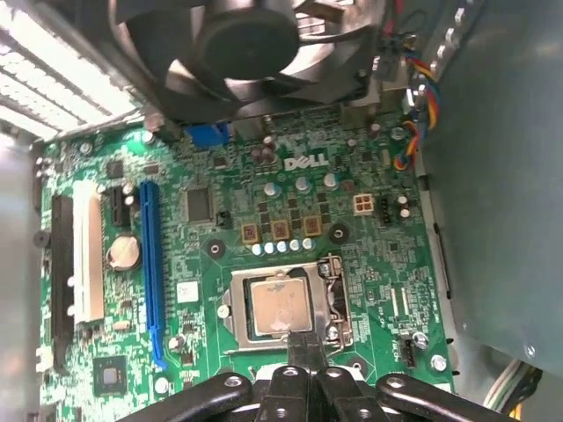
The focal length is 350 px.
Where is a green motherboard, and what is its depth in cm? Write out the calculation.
Position in the image: (323, 200)
Edge pixels: (40, 280), (428, 245)
Apparent size = √((428 − 40)² + (280 − 245)²) = 390 px
Physical size ≈ 24.2 cm
Depth = focal length × physical size ÷ apparent size = 350 × 24.2 ÷ 390 = 21.7 cm
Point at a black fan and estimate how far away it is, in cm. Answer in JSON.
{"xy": [215, 61], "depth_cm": 12.3}
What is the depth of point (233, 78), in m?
0.135
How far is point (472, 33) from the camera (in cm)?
13.4
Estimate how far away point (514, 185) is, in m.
0.119
